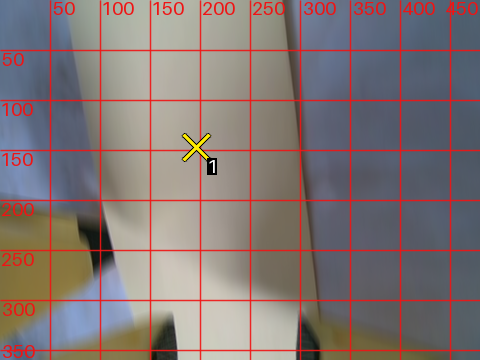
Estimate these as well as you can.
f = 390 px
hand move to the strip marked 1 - left 0.4 inches, then up 1.5 inches, then forward 1.2 inches
